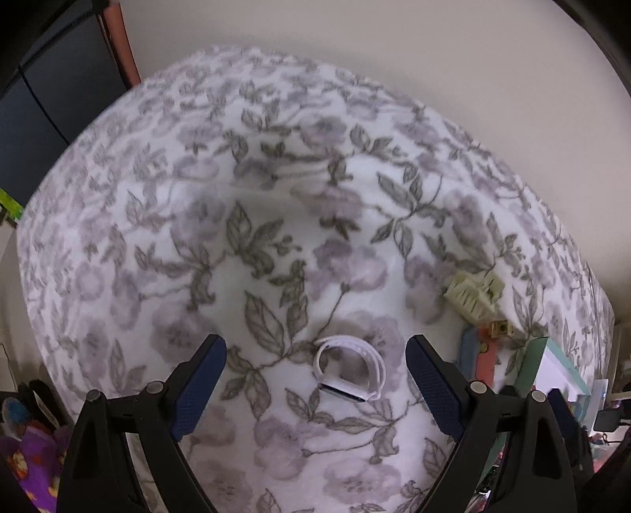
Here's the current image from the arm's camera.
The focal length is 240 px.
Q: Out of the surface at <347, 394> and the floral cloth at <276, 221>, which is closer in?
A: surface at <347, 394>
Q: I'd like the distance from the camera to the blue-and-coral block at <483, 355>. [m] Roughly is fine. Digits only.
A: 0.18
Q: how far away is the surface at <196, 226> from the camera in this shot
[m] Roughly is fine. Digits only.
A: 0.22
Q: how far away is the surface at <378, 247> from the camera in this shot
[m] Roughly is fine. Digits only.
A: 0.22
Q: What depth would a depth sensor at the camera report for the surface at <376, 219> (m)? Roughly is fine. Digits only.
A: 0.23
Q: Depth estimate for the surface at <331, 452>, please. [m] Roughly is fine. Digits only.
A: 0.17
Q: Measure how far the blue-and-coral block at <483, 355> and the floral cloth at <276, 221> are from each other. [m] Roughly is fine. Digits only.
A: 0.24
Q: Quick one: depth of the surface at <470, 137> (m)? Roughly is fine. Digits only.
A: 0.29
